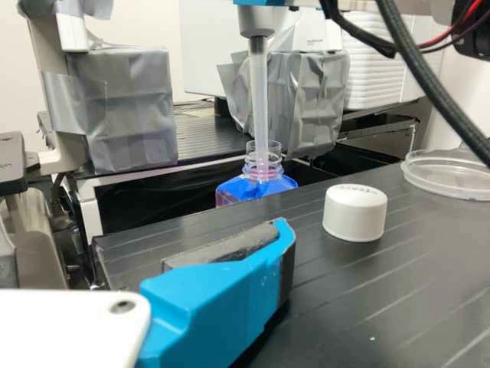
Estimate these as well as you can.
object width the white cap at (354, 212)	4 cm.
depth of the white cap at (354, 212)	21 cm.
